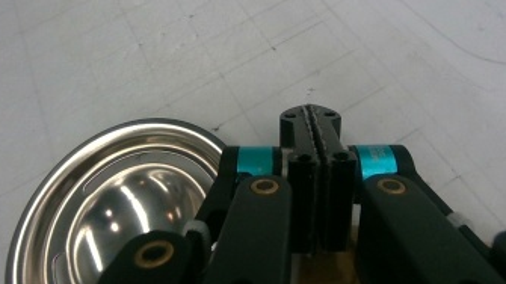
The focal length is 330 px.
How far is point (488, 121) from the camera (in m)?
0.108
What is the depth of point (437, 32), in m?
0.125
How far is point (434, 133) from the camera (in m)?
0.109
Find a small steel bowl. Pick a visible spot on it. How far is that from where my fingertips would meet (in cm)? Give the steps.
Where the fingertips would meet: at (299, 139), depth ≈ 11.2 cm
Small steel bowl: at (126, 189), depth ≈ 11.4 cm
Forward = object depth - fingertip depth = 11.4 - 11.2 = 0.2 cm
Right of the fingertips ≈ -6.0 cm
Down from the fingertips ≈ 1.8 cm
Total distance = sqrt(forward^2 + right^2 + down^2) = sqrt(0.2^2 + (-6.0)^2 + 1.8^2) = 6.3 cm
